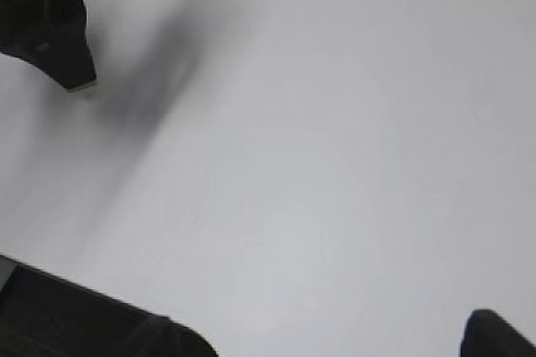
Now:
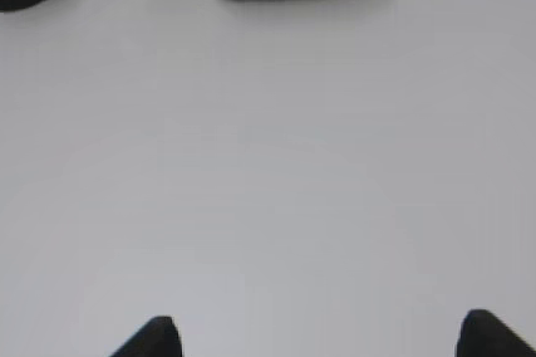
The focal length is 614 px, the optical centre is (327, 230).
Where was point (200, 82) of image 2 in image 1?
[450, 12]
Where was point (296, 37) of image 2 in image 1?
out of view
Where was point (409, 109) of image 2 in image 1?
out of view
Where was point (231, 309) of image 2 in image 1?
[414, 274]
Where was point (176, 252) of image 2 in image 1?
[376, 194]
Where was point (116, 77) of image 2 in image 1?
out of view
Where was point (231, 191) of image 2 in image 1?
[449, 147]
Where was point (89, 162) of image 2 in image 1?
[316, 71]
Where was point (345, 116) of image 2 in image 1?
out of view
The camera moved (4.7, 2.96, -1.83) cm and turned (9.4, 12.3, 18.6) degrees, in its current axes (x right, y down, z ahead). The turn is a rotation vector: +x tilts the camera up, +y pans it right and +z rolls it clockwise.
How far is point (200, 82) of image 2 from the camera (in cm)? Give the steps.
Same point in image 1: (450, 12)
Lens distortion: small
Without the rotation = (450, 12) rotated by (-9.4, -12.3, -18.6) degrees = (260, 115)
Shift in x = 260 - 200 = 60 px
Pixels from centre = 260 - 327 = -67 px
Depth = (focal length * move right - pixels from centre * move ahead) / shift = (614 * 4.7 - (-67) * (-1.83)) / 60 = (2885.8 - 122.61) / 60 = 2763.19 / 60 = 46.1 cm
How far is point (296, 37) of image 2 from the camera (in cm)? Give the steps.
Same point in image 1: out of view, so can't triangulate
Depth: about 48.5 cm
